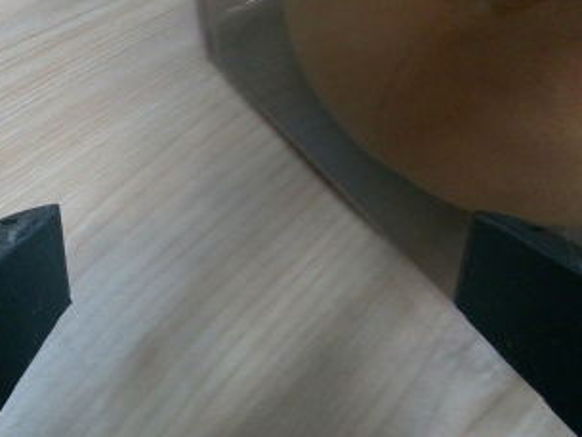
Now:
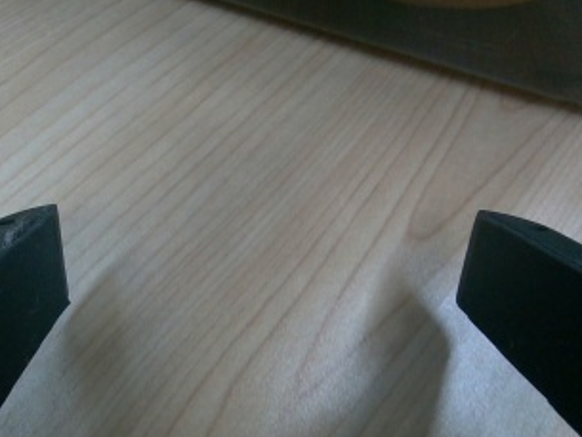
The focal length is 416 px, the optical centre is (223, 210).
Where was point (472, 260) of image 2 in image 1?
on the gripper
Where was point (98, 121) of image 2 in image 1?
[229, 206]
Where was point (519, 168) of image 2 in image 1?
out of view
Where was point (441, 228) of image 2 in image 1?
hidden
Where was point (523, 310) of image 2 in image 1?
on the gripper
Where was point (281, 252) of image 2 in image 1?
[394, 340]
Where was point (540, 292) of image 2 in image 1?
on the gripper
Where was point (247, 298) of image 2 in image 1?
[367, 380]
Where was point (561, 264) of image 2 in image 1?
on the gripper
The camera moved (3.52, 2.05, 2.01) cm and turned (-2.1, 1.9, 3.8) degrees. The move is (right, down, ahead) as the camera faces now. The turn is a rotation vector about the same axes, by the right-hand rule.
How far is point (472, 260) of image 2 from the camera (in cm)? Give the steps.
Same point in image 1: it moves with the camera, so can't triangulate
Estimated depth ~ 8.4 cm
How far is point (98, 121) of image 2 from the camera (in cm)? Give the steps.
Same point in image 1: (229, 206)
Lens distortion: small
Without the rotation = (229, 206) rotated by (2.1, -1.9, -3.8) degrees = (214, 191)
Disparity in x = 214 - 98 = 116 px
Pixels from centre = 214 - 223 = -9 px
Depth = (focal length * move right - pixels from centre * move ahead) / disparity = (416 * 3.52 - (-9) * 2.01) / 116 = (1464.32 - (-18.09)) / 116 = 1482.41 / 116 = 12.8 cm
